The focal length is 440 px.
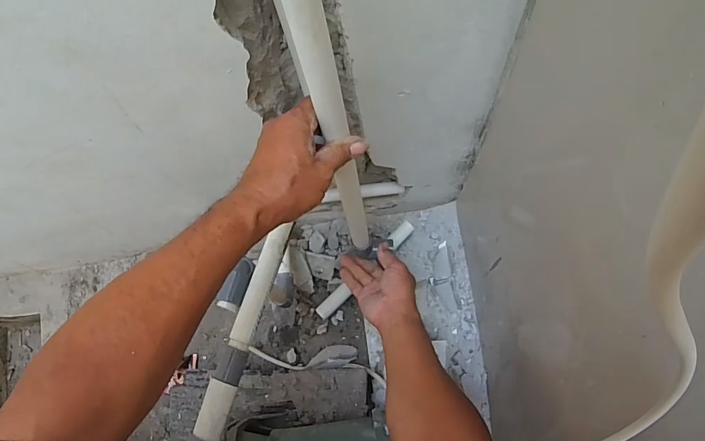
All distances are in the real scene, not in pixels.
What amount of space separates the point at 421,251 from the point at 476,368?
0.756 feet

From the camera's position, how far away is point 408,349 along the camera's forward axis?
1.676 ft

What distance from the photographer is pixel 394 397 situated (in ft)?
1.50

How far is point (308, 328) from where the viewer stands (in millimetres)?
754

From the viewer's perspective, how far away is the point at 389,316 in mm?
571

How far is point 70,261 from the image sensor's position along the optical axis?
801 millimetres

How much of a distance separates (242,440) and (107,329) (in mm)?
310

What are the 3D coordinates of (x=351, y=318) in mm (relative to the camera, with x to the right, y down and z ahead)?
(-1, 171, 754)

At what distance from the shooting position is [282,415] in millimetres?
605

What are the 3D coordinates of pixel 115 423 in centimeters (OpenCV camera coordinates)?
(-14.6, 12.7, 22.1)

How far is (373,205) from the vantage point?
0.76 metres

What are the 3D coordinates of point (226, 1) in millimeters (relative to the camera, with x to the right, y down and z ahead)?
(-106, -195, 339)

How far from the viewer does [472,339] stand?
717 mm

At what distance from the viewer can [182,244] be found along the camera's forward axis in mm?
295
